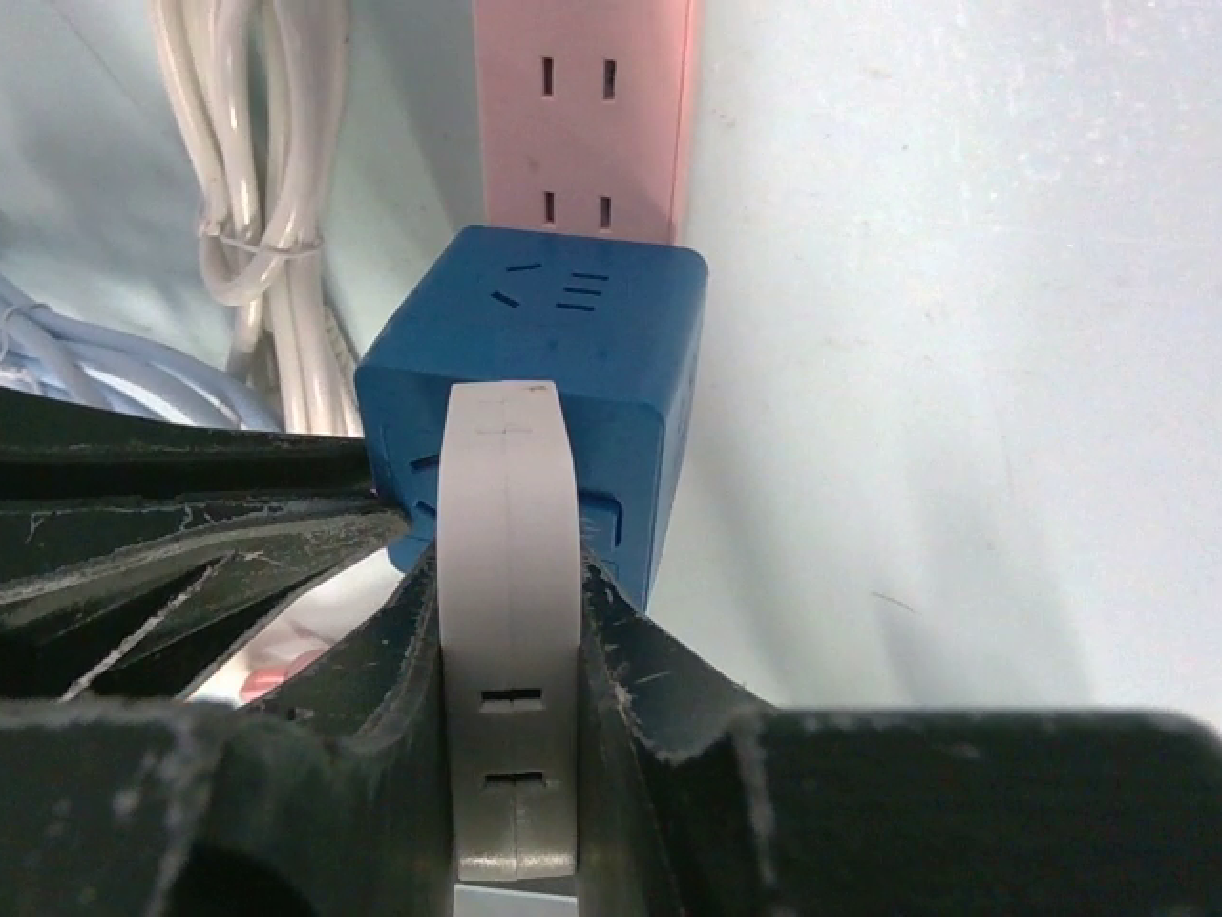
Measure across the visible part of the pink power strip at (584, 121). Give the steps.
Actual size ≈ 4.4 cm
Endpoints: (482, 121), (690, 121)
Apparent size = 690 - 482 = 208 px
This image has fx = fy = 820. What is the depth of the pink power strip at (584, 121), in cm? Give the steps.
Depth = focal length × actual size / apparent size = 820 × 4.4 / 208 = 17.3 cm
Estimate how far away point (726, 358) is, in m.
0.23
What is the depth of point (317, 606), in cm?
36.7
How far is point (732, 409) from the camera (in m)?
0.24
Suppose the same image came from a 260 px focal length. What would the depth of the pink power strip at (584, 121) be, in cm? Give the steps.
Depth = focal length × actual size / apparent size = 260 × 4.4 / 208 = 5.5 cm
